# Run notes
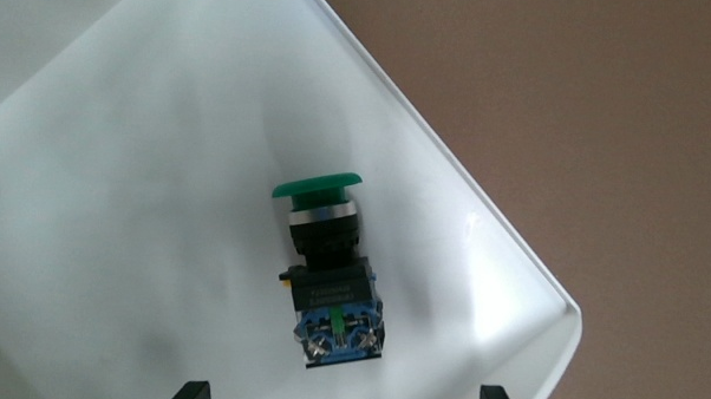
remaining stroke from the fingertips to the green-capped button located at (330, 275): 0.03 m
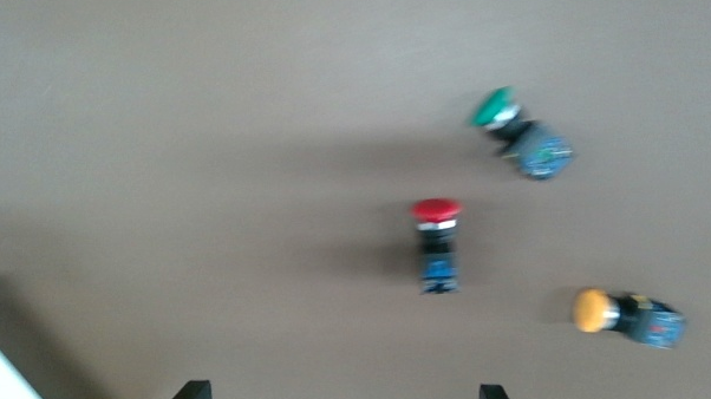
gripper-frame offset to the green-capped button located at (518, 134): Right 0.12 m; up 0.11 m; forward 0.21 m
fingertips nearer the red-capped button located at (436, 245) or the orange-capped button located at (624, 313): The red-capped button
